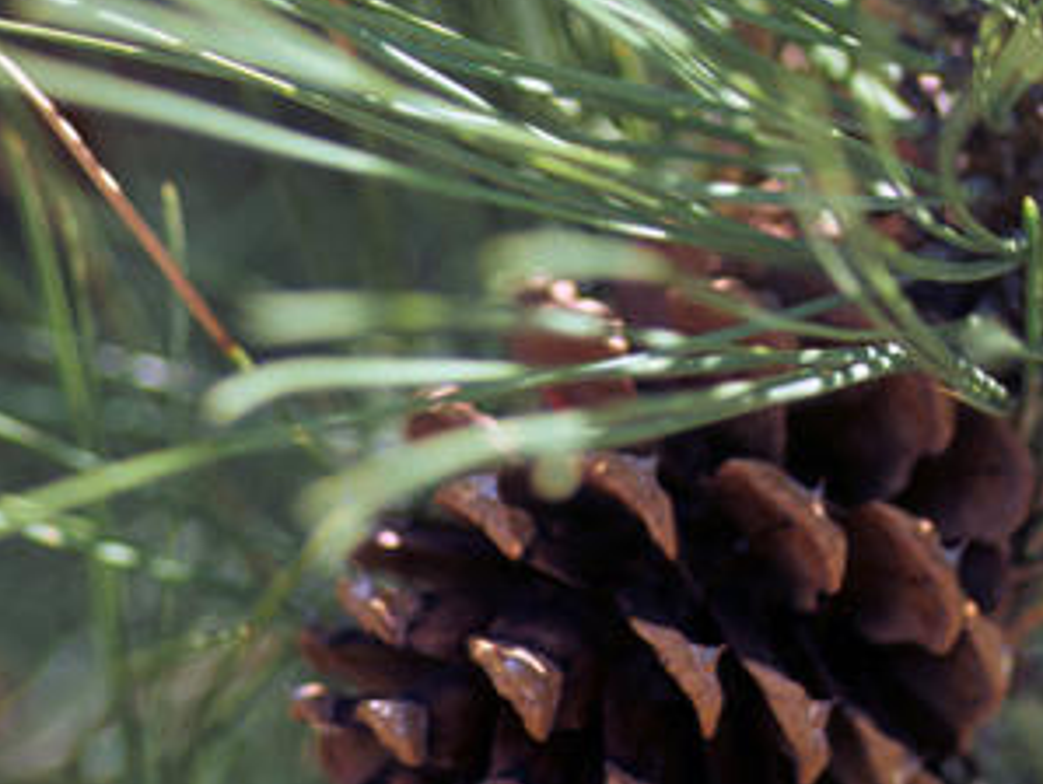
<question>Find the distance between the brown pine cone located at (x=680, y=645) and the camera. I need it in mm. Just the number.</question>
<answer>259</answer>
